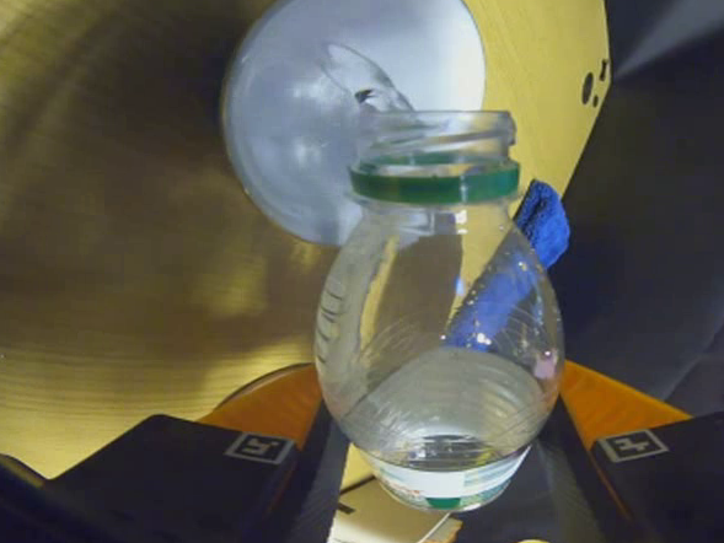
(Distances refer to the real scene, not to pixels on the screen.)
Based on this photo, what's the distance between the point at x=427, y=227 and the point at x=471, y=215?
0.4 in.
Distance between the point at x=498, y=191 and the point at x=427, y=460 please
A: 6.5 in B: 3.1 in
B
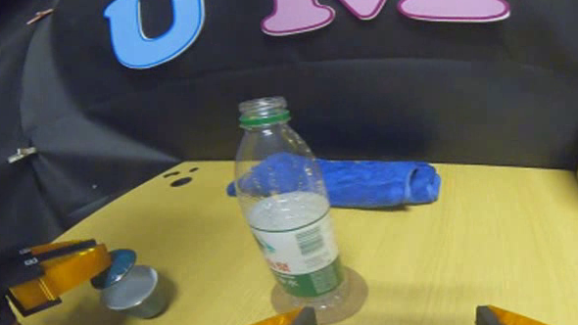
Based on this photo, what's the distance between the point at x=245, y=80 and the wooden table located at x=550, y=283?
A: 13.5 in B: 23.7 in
B
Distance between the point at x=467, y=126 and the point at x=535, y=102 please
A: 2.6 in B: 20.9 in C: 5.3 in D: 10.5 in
C
